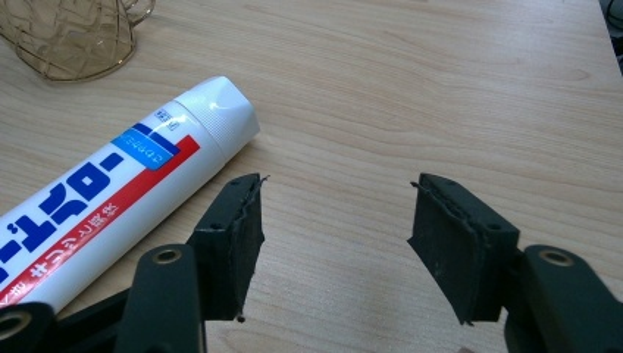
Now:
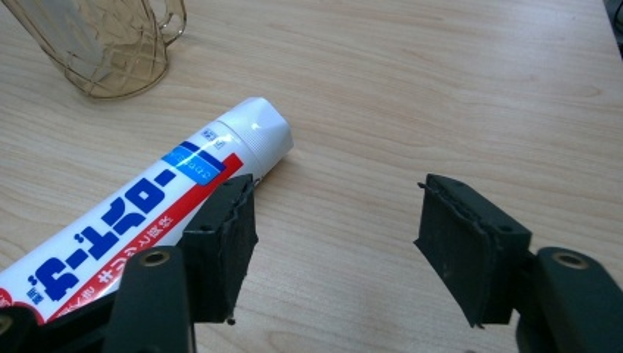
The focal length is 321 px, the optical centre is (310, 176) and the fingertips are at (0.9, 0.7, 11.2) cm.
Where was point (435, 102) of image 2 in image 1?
[416, 85]
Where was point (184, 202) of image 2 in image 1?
[132, 188]
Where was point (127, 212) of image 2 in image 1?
[67, 199]
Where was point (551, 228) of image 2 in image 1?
[534, 217]
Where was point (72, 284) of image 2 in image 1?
[1, 279]
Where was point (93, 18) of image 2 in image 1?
out of view
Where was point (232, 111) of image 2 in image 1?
[191, 90]
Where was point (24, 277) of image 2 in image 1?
out of view
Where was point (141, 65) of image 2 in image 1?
[103, 45]
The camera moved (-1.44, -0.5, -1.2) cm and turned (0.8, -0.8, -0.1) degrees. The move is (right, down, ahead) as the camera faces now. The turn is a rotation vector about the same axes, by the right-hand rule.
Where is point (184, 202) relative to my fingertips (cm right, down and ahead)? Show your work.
Match in image 1: (132, 188)
Lens distortion: small
Without the rotation = (132, 188) rotated by (-0.8, 0.8, 0.1) degrees = (138, 192)
Parallax in x = 138 - 184 = -46 px
Pixels from centre = 138 - 310 = -172 px
Depth = (focal length * move right - pixels from centre * move ahead) / parallax = (321 * (-1.44) - (-172) * (-1.2)) / (-46) = (-462.24 - 206.4) / (-46) = -668.64 / (-46) = 14.5 cm
Right of the camera = (x - centre x) * depth / focal length = (184 - 310) * 14.5 / 321 = -5.7 cm
Down from the camera = (y - centre y) * depth / focal length = (202 - 176) * 14.5 / 321 = 1.2 cm
From the fingertips = (right, down, depth) - fingertips = (-5.7, 1.2, 14.5) - (0.9, 0.7, 11.2) = (-6.6, 0.5, 3.3) cm
Between the fingers? no
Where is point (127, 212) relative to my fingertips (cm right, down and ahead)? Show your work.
Match in image 1: (67, 199)
Lens distortion: small
Without the rotation = (67, 199) rotated by (-0.8, 0.8, 0.1) degrees = (74, 203)
Parallax in x = 74 - 127 = -53 px
Pixels from centre = 74 - 310 = -236 px
Depth = (focal length * move right - pixels from centre * move ahead) / parallax = (321 * (-1.44) - (-236) * (-1.2)) / (-53) = (-462.24 - 283.2) / (-53) = -745.44 / (-53) = 14.1 cm
Right of the camera: about -8.2 cm
Down from the camera: about 1.6 cm
From the fingertips = (right, down, depth) - fingertips = (-8.2, 1.6, 14.1) - (0.9, 0.7, 11.2) = (-9.1, 0.9, 2.9) cm
Between the fingers? no
